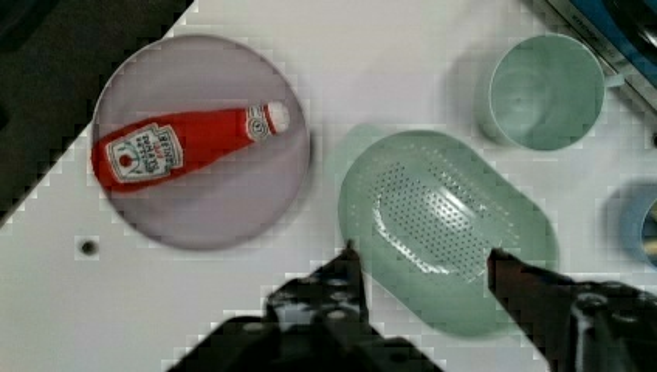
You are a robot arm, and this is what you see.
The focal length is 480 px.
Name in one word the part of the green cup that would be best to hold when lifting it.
Handle

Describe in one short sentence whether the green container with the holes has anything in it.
The green container with the holes is empty.

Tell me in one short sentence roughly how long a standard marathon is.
A standard marathon is about 42.2 kilometres long.

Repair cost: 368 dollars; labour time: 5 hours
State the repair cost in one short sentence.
The repair cost is 368 dollars.

How distant is the strainer at pixel (448, 225) from the spot at (151, 171), in inches? Return JSON.
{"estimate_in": 13.3}

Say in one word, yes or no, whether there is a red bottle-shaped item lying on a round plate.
Yes

Distance of the spot at (326, 312) relative to the spot at (485, 182), in inches? Return JSON.
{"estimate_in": 18.3}

